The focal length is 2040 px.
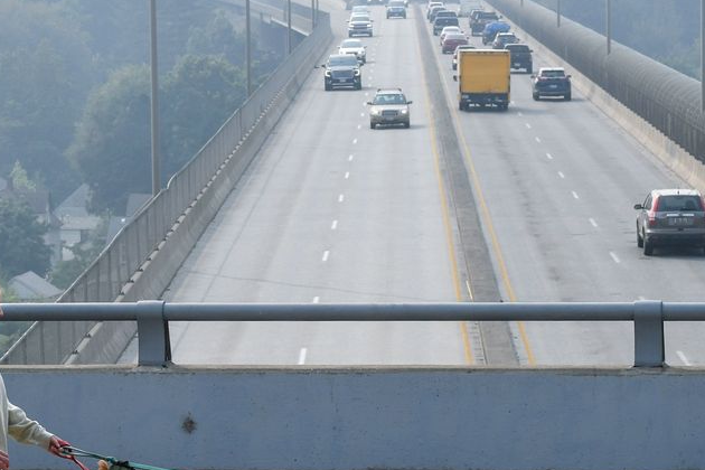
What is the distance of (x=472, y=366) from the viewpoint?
11425 millimetres

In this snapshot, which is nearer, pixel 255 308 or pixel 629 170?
pixel 255 308

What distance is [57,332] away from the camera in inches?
984

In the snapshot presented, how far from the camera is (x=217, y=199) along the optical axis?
59.3m

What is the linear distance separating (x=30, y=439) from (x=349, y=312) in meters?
3.26

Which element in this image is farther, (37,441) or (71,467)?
(71,467)

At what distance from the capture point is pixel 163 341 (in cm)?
1170

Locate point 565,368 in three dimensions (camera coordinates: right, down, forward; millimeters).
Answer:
(1198, 752, 11404)

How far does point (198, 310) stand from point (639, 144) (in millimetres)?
62133

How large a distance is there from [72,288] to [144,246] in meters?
12.3

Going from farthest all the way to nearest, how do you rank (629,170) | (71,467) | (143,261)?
(629,170)
(143,261)
(71,467)

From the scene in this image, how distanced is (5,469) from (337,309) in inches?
158

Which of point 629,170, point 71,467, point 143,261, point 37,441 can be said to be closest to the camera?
point 37,441

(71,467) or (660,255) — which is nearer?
(71,467)

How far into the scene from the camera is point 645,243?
4853 centimetres

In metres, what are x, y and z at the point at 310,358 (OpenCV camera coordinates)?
(-0.76, 2.24, 36.98)

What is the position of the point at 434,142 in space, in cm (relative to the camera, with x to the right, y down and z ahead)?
(305, -343, 7562)

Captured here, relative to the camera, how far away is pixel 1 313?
10194 mm

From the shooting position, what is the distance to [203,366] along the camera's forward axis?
11901 millimetres

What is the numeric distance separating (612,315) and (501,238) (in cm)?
4021

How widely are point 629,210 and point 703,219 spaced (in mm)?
9374

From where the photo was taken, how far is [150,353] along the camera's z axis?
38.6ft

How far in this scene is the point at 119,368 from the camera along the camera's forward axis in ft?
38.4
